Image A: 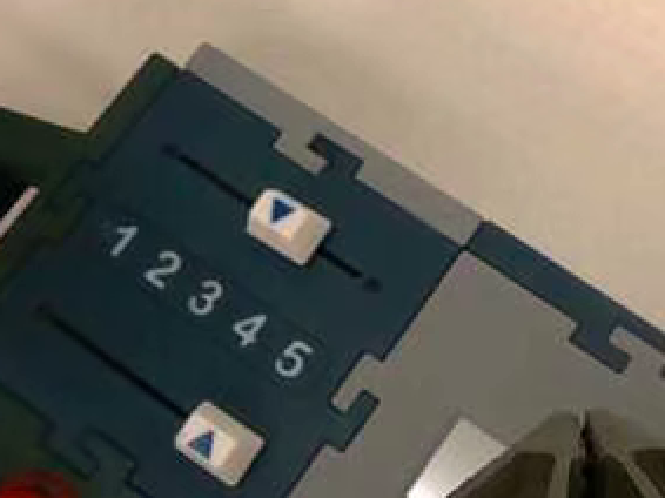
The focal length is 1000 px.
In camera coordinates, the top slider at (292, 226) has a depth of twenty-six centimetres.
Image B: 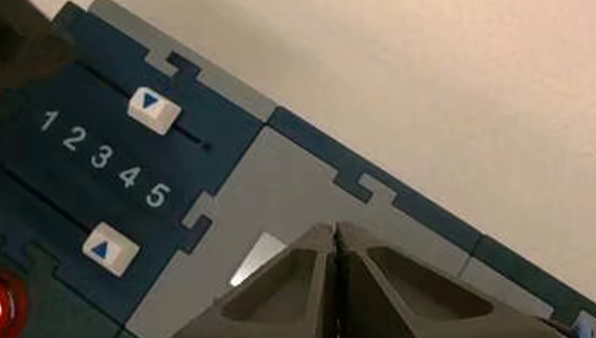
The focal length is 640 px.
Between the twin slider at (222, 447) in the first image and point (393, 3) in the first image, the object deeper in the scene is point (393, 3) in the first image.
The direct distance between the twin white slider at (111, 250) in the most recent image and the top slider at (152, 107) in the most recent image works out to six centimetres.
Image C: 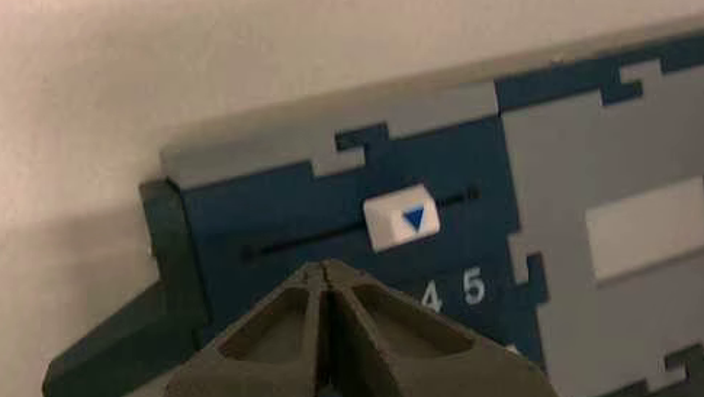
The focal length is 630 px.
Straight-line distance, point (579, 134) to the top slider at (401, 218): seven centimetres.
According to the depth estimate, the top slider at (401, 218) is seventeen centimetres from the camera.
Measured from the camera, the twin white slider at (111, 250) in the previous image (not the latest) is twenty-four centimetres away.
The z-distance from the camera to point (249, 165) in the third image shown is seventeen centimetres.
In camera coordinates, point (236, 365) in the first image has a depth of twenty-seven centimetres.
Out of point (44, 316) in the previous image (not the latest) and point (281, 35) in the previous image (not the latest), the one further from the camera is point (281, 35) in the previous image (not the latest).
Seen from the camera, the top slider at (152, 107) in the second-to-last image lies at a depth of twenty-six centimetres.
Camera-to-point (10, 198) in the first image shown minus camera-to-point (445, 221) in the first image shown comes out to five centimetres.
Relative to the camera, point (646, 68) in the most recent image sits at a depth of twenty-one centimetres.
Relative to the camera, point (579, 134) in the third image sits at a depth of twenty-one centimetres.
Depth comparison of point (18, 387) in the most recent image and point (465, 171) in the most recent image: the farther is point (18, 387) in the most recent image.
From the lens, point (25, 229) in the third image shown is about twenty-three centimetres away.
